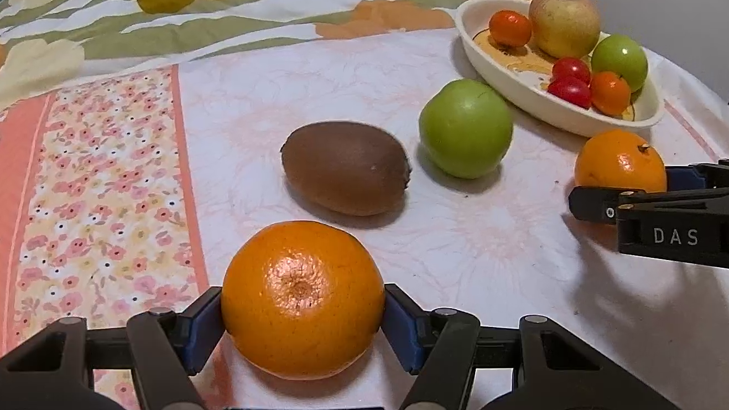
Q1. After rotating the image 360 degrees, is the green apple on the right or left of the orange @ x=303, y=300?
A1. Right.

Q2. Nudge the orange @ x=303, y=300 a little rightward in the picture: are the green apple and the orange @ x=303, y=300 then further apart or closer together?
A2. Closer together.

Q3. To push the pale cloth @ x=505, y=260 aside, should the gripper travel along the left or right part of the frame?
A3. Right.

